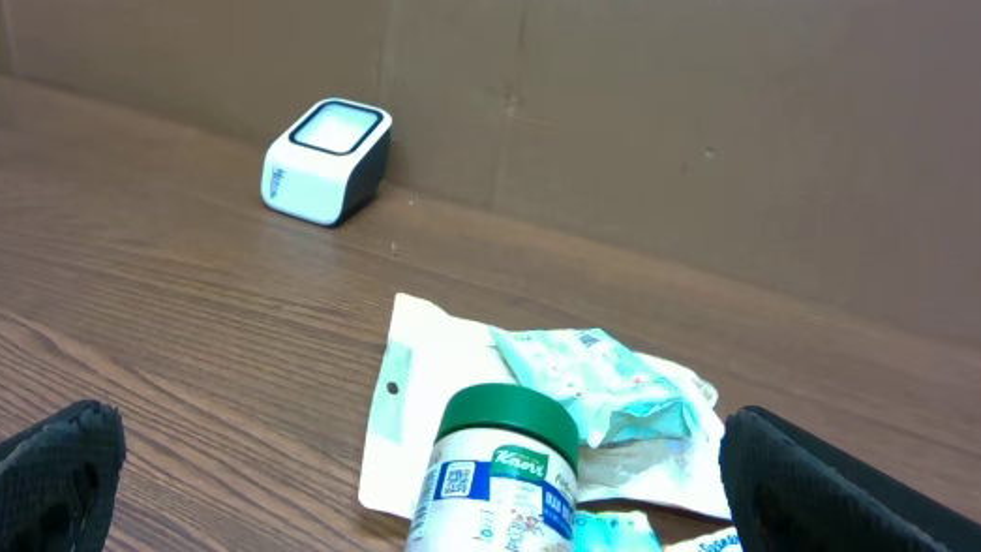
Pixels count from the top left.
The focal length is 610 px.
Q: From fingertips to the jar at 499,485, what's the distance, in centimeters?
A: Approximately 16.1 centimeters.
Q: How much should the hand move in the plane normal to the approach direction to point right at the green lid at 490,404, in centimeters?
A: 2.4 centimeters to the right and 11.7 centimeters down.
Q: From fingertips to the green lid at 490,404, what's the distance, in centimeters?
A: Approximately 18.1 centimeters.
